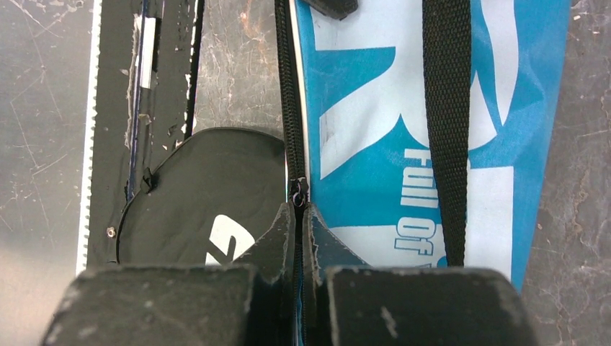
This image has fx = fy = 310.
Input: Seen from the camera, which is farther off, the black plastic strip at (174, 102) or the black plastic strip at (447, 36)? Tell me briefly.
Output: The black plastic strip at (174, 102) lies farther out.
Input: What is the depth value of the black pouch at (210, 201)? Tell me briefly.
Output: It's about 0.265 meters away.
